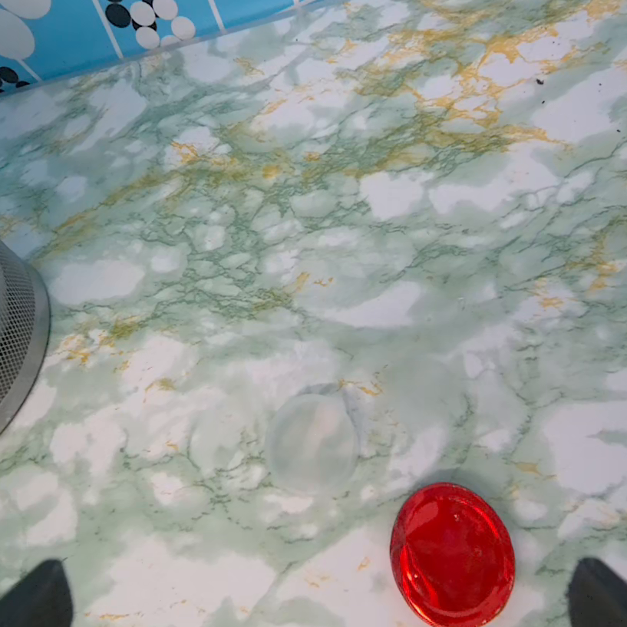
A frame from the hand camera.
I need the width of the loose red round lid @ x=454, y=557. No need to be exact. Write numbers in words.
Sixty-one millimetres.
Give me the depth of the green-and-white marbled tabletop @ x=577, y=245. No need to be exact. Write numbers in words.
Three hundred thirty-four millimetres.
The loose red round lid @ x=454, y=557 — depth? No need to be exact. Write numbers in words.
Two hundred sixty-one millimetres.
